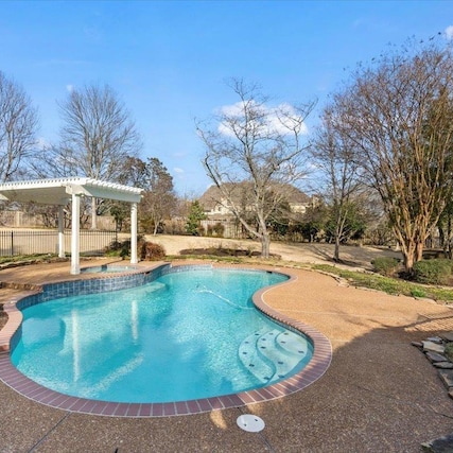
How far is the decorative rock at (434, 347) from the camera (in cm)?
519.1
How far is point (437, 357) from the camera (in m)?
4.820
